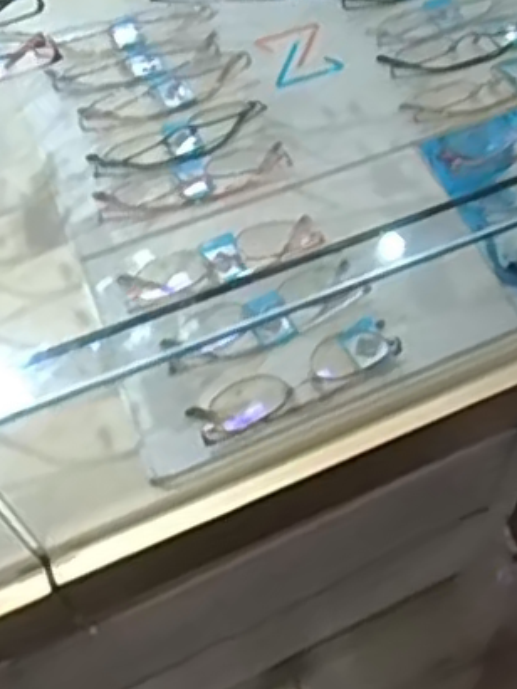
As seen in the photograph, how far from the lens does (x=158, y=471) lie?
0.591m

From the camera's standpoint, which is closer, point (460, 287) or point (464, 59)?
point (460, 287)

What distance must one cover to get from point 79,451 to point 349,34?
0.373 meters

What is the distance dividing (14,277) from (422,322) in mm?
273

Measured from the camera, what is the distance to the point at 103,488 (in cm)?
59.2

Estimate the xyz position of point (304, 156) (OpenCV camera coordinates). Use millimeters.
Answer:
(33, -135, 673)

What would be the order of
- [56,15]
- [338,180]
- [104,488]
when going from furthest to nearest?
[56,15] > [338,180] > [104,488]

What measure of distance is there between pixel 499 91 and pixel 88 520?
41.5 centimetres

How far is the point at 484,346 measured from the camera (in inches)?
24.10

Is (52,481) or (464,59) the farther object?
(464,59)

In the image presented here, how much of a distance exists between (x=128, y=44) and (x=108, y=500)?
357mm

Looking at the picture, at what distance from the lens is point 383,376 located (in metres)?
0.599

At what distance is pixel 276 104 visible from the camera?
70.5cm

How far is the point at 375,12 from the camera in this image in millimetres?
736

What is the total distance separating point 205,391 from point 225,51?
27.6cm

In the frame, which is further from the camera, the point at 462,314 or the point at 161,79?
the point at 161,79

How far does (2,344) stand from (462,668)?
29.82 inches

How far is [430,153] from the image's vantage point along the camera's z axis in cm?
67.7

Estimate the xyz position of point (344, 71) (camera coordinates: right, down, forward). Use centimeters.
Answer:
(6.6, -21.1, 71.0)

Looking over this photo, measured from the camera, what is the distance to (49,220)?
66.8cm

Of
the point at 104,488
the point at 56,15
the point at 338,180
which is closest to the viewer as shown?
the point at 104,488

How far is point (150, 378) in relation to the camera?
608 mm

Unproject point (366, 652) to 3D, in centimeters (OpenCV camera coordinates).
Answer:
(12.7, 34.2, 115.4)
